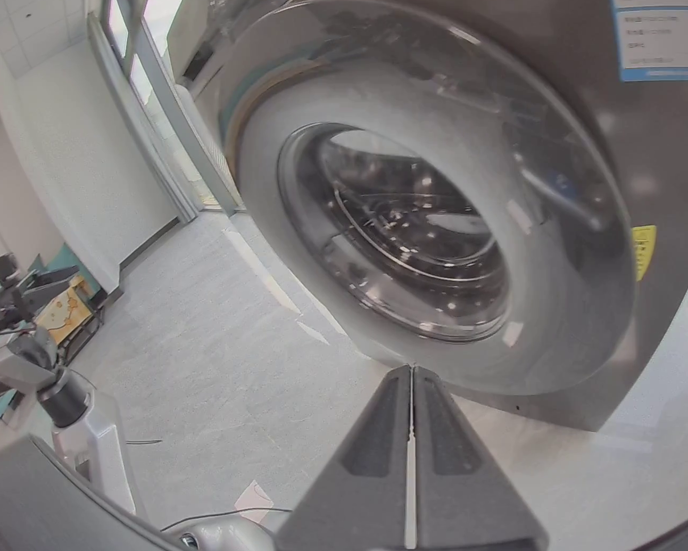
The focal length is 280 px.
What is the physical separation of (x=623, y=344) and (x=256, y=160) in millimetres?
462

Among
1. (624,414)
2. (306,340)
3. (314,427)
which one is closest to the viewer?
(624,414)

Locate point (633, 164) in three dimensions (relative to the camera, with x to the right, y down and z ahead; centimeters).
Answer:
(16.0, -5.6, 9.2)

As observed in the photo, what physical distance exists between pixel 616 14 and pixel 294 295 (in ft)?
3.884

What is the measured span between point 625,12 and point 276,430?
3.090ft

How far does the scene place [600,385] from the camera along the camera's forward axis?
251mm

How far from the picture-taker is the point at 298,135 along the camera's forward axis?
0.273m

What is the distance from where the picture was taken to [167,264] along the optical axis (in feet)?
7.973

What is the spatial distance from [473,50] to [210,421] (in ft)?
3.644

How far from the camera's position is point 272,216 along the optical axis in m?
0.402

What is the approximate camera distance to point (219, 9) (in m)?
0.185

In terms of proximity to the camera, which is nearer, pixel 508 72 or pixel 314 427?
pixel 508 72

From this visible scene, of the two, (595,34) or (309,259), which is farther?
(309,259)

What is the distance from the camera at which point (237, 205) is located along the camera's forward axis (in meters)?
2.528

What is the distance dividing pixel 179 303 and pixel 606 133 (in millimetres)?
1971

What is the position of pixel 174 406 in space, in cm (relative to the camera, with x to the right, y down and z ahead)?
(-67.3, 52.4, 100.5)

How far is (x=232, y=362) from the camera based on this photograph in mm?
1038

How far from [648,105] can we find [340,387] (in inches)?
31.73

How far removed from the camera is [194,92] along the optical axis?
0.342m

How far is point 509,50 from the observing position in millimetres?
98

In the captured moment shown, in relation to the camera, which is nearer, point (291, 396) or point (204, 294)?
point (291, 396)

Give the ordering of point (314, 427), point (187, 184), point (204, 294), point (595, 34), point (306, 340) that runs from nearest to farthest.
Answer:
point (595, 34), point (314, 427), point (306, 340), point (204, 294), point (187, 184)

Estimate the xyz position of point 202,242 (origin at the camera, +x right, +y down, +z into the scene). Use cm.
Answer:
(-125.8, -25.2, 238.3)
